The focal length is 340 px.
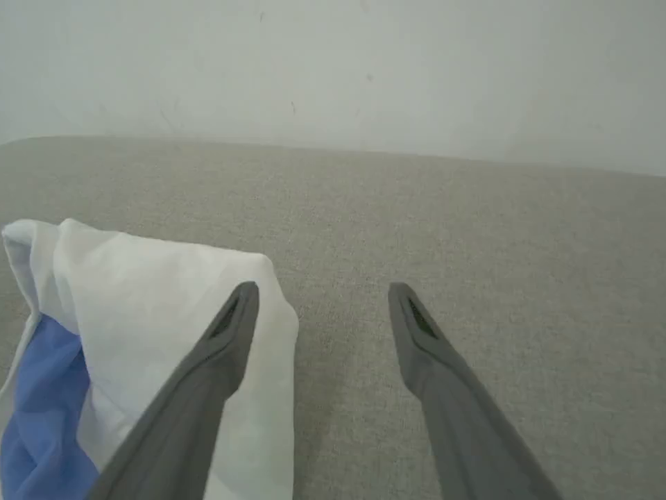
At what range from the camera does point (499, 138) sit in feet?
1.616

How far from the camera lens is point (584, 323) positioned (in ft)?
0.721

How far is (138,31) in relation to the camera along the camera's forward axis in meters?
0.527

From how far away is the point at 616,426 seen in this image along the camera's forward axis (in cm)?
17.8

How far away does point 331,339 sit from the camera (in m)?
0.218

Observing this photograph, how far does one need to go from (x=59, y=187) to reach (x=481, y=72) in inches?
20.49

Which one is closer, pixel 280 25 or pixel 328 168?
pixel 328 168

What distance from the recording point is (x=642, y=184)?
33.4cm

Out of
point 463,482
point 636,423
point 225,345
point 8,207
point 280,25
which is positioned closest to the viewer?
point 463,482

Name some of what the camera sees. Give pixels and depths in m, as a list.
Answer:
- garment (146, 326): 0.144 m

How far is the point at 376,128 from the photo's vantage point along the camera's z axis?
53.3 cm

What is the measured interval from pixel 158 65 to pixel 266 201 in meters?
0.427

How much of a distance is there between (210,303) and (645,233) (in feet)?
1.119

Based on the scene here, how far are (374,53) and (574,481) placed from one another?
1.572ft

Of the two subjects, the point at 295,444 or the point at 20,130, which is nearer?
the point at 295,444

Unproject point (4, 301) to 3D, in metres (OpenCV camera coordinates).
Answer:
(-0.253, 0.040, 0.249)

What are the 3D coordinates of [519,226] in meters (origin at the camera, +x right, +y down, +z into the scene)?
(0.156, -0.019, 0.289)

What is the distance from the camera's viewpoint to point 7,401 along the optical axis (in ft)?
0.635
